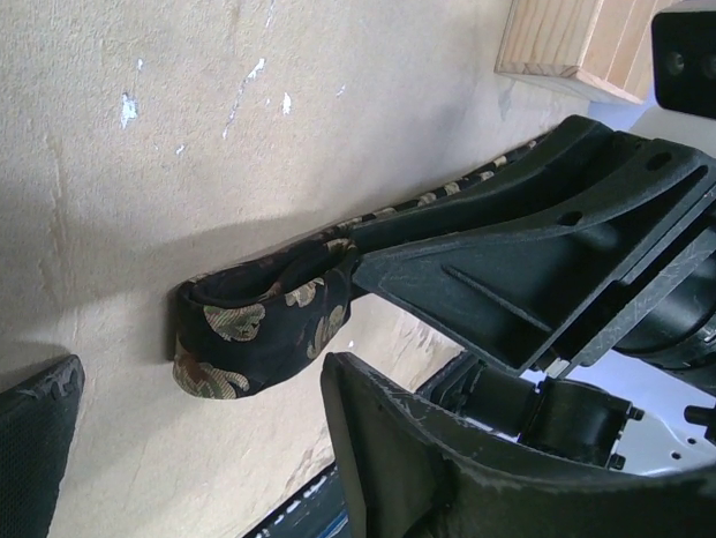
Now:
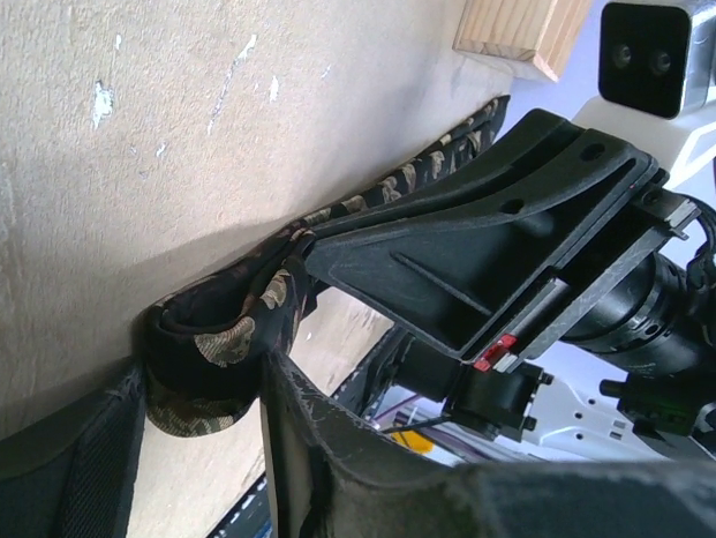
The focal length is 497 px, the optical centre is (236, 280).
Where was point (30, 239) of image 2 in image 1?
[72, 210]
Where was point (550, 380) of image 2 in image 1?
[640, 415]
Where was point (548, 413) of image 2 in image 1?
[638, 452]
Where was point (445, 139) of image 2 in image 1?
[500, 160]
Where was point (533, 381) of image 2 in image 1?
[620, 416]
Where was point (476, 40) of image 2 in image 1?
[517, 62]
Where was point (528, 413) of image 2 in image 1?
[615, 451]
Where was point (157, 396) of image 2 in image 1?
[178, 355]
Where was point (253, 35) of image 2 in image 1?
[261, 58]
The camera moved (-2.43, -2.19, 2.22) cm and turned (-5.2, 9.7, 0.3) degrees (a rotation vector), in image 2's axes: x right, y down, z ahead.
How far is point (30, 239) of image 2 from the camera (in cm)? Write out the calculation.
In image 1: (72, 210)
Lens distortion: small
Corrected for the turn = (72, 210) rotated by (5.2, -9.7, -0.3) degrees = (-32, 157)
Parallax in y = 157 − 239 = -82 px
Pixels from centre = 157 − 280 = -123 px
Depth = (focal length × move down − pixels from centre × move ahead) / parallax = (497 × (-2.19) − (-123) × 2.22) / (-82) = (-1088.43 − (-273.06)) / (-82) = -815.37 / (-82) = 9.9 cm
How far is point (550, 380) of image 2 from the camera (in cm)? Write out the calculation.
In image 1: (640, 415)
Lens distortion: small
Corrected for the turn = (640, 415) rotated by (5.2, -9.7, -0.3) degrees = (511, 354)
Parallax in x = 511 − 550 = -39 px
Pixels from centre = 511 − 236 = 275 px
Depth = (focal length × move right − pixels from centre × move ahead) / parallax = (497 × (-2.43) − 275 × 2.22) / (-39) = (-1207.71 − 610.5) / (-39) = -1818.21 / (-39) = 46.6 cm
